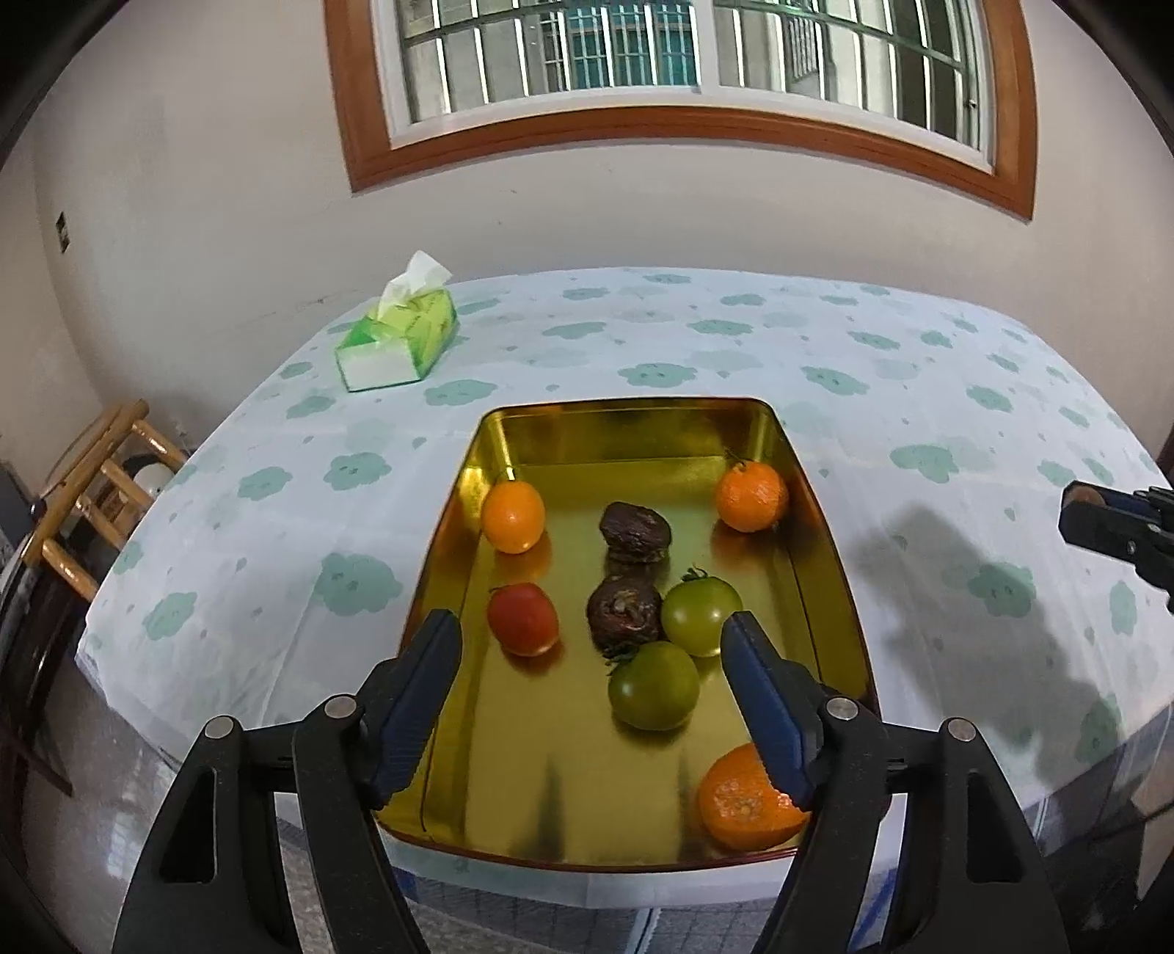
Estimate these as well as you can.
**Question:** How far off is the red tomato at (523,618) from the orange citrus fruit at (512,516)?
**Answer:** 6.0 cm

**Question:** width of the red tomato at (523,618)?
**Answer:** 3.0 cm

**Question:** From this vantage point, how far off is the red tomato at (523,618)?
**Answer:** 18.9 cm

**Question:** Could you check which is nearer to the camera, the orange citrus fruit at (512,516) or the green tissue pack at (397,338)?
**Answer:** The orange citrus fruit

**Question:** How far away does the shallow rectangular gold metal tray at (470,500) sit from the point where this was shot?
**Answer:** 23.9 cm

